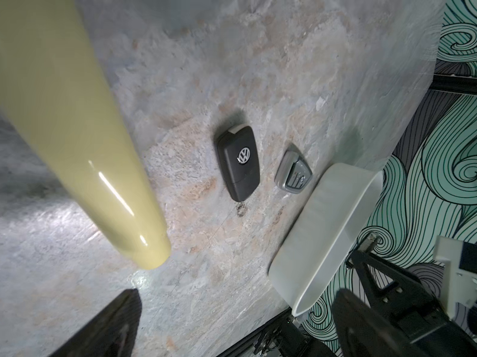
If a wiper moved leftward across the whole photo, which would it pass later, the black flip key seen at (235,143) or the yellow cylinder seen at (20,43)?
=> the yellow cylinder
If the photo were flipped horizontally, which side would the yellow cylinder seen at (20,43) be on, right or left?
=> right
